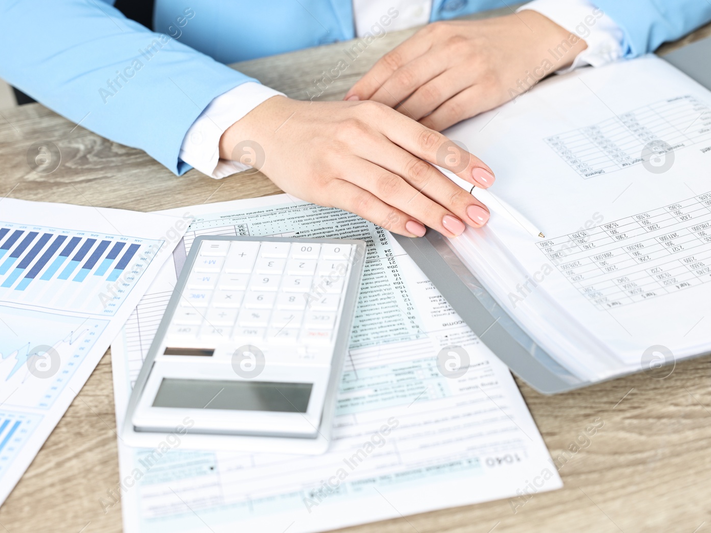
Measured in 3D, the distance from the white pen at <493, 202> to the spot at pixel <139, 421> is 29 centimetres.
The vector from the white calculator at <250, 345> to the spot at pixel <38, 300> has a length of 18 centimetres.
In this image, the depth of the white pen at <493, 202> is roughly 59 centimetres.
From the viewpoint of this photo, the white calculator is 52 centimetres away.
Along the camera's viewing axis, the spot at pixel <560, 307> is 53 centimetres out.
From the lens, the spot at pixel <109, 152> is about 73 centimetres away.
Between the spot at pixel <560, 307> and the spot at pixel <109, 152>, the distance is 43 centimetres.
